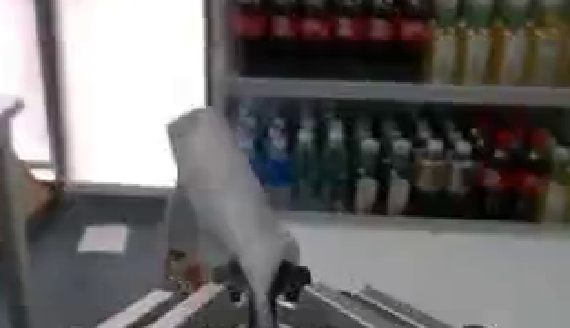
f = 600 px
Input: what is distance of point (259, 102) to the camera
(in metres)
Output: 1.64 m
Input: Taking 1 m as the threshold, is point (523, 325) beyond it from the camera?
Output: nope
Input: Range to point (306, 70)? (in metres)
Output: 1.38 m
